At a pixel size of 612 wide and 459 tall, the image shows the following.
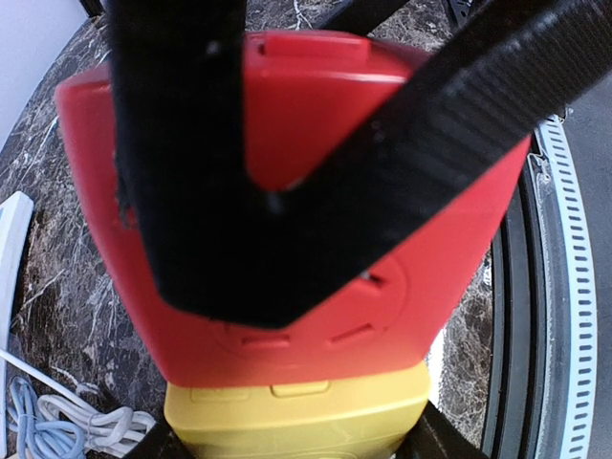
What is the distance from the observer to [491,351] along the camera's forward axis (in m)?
0.228

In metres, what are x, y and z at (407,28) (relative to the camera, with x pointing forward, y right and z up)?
(0.372, 0.150, 0.276)

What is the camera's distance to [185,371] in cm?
5.7

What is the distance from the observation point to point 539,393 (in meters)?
0.205

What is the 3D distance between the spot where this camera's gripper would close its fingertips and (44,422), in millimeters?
263

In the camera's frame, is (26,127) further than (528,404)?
Yes

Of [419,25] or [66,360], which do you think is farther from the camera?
[419,25]

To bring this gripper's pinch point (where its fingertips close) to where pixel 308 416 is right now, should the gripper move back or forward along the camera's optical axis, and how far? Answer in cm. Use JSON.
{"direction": "back", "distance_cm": 3.3}

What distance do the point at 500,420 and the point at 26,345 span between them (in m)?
0.479

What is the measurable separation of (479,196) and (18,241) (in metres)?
0.417

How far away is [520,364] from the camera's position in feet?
0.716

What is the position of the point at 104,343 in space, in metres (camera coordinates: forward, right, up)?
(0.261, -0.182, -0.107)

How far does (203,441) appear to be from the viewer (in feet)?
0.198

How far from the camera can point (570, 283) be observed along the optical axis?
0.233m

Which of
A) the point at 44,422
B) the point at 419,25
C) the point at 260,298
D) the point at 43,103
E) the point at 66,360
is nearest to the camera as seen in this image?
the point at 260,298

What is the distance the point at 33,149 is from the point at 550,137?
2.268 ft

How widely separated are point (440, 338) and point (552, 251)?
0.144 m

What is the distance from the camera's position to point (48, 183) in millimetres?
341

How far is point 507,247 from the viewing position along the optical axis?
0.257 meters

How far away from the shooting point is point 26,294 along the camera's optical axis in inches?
11.30

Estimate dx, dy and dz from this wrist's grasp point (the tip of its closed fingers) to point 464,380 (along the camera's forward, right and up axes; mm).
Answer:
(130, 132, -66)

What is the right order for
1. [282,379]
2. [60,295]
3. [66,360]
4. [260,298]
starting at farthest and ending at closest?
[60,295] → [66,360] → [282,379] → [260,298]

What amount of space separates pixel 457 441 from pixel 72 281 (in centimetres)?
35.7

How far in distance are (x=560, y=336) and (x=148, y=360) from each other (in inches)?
14.57

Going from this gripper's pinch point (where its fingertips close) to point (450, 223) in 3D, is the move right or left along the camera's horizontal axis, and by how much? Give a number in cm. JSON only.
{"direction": "right", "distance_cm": 1.8}

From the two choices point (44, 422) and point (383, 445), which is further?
point (44, 422)

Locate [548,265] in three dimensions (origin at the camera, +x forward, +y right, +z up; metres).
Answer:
(0.243, 0.233, -0.032)
